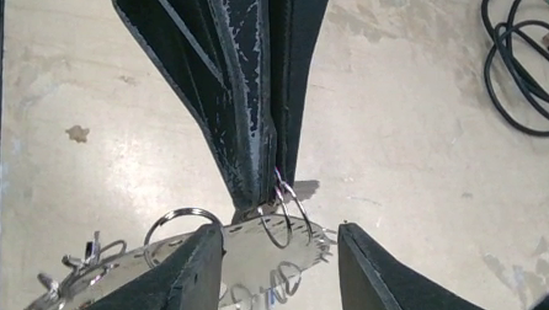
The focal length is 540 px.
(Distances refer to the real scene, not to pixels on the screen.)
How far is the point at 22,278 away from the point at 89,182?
0.076 meters

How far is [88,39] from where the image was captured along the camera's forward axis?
1.433 feet

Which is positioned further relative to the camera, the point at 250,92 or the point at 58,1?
the point at 58,1

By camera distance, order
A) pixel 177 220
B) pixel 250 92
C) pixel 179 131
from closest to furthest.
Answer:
pixel 250 92, pixel 177 220, pixel 179 131

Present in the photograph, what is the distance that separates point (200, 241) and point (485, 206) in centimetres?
40.5

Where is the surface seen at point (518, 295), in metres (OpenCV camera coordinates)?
(0.200, 0.115, 0.439)

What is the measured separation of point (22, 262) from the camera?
1.167 feet

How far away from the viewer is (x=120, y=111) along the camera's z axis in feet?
1.370

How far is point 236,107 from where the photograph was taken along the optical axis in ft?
0.438

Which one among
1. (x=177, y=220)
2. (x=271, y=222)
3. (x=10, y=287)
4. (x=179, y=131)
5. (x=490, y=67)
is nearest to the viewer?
(x=271, y=222)

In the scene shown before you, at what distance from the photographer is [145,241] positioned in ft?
1.238

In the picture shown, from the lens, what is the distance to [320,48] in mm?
497

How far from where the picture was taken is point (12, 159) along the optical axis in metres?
0.382

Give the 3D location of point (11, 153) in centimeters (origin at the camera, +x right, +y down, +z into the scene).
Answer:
(-18.7, -0.2, 38.3)

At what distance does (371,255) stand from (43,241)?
12.26 inches

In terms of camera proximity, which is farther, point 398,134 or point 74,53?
point 398,134

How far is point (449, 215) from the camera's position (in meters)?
0.455

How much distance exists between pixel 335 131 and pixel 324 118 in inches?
0.57

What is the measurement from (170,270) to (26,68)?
36.8 cm

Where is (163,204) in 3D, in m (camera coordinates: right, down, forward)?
(-0.081, 0.036, 0.395)

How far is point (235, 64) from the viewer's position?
126mm

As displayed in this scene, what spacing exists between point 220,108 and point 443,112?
0.398m

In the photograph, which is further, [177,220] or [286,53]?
[177,220]
